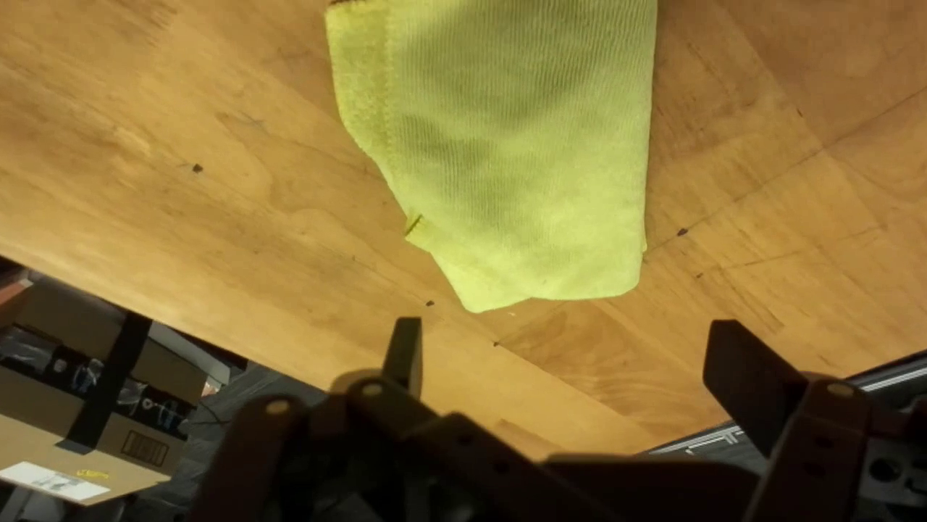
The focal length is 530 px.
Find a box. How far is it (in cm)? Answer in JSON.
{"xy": [88, 454], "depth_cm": 85.6}
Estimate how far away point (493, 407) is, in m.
0.46
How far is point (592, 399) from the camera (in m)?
0.44
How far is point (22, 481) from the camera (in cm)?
93.7
